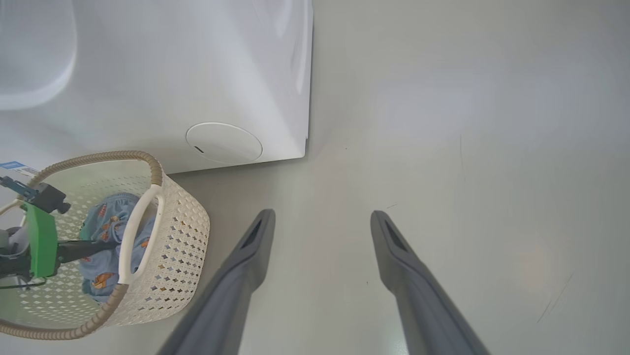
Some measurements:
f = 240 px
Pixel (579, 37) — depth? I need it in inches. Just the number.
14.5

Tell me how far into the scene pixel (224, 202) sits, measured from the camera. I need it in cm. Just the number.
40.0

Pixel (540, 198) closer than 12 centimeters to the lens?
no

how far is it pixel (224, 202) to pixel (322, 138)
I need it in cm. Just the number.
19.4

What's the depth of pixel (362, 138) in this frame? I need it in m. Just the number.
0.386

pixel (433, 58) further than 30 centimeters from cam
yes

